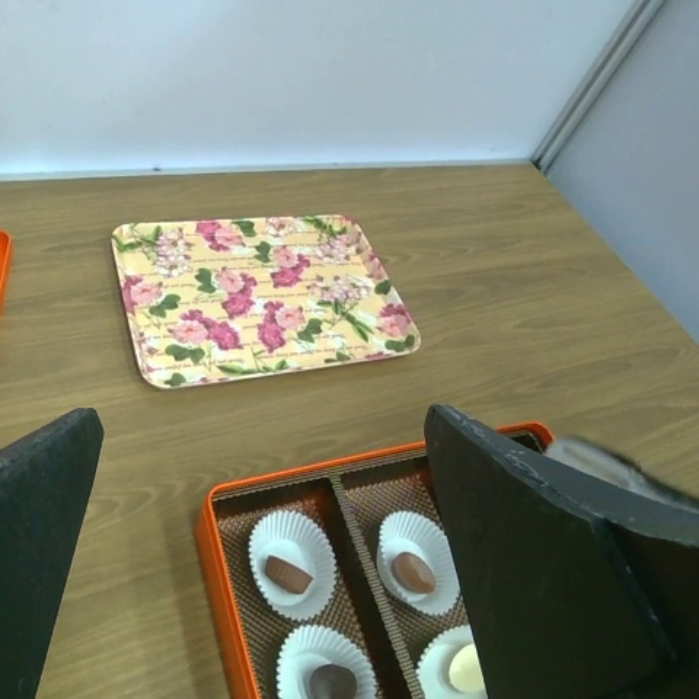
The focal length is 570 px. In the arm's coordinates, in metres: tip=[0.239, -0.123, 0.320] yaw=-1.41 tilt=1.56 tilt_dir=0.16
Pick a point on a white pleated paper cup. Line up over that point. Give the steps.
White pleated paper cup: at (286, 535)
Spot straight below the gripper: (173, 657)
Gap right in the picture ≈ 0.079 m
Gap up in the picture ≈ 0.086 m
Picture right, in the arm's axes = (cos(yaw), sin(yaw)) = (cos(-1.41), sin(-1.41)) = (0.160, -0.987)
Picture up, in the arm's axes = (-sin(yaw), cos(yaw)) = (0.987, 0.160)
Move = gap right · picture right + gap up · picture up = 0.079 · (0.160, -0.987) + 0.086 · (0.987, 0.160) = (0.098, -0.064) m
Target = tip + move = (0.239, -0.123) + (0.098, -0.064) = (0.337, -0.187) m
Distance to move = √(0.098² + (-0.064)²) = 0.117 m
Already lined up (within 0.02 m)? 0.117 ≥ 0.02, so no
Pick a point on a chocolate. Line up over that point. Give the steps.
Chocolate: at (283, 574)
Spot straight below the gripper: (173, 657)
Gap right in the picture ≈ 0.075 m
Gap up in the picture ≈ 0.055 m
Picture right, in the arm's axes = (cos(yaw), sin(yaw)) = (cos(-1.41), sin(-1.41)) = (0.160, -0.987)
Picture up, in the arm's axes = (-sin(yaw), cos(yaw)) = (0.987, 0.160)
Move = gap right · picture right + gap up · picture up = 0.075 · (0.160, -0.987) + 0.055 · (0.987, 0.160) = (0.066, -0.065) m
Target = tip + move = (0.239, -0.123) + (0.066, -0.065) = (0.305, -0.188) m
Distance to move = √(0.066² + (-0.065)²) = 0.093 m
Already lined up (within 0.02 m)? 0.093 ≥ 0.02, so no
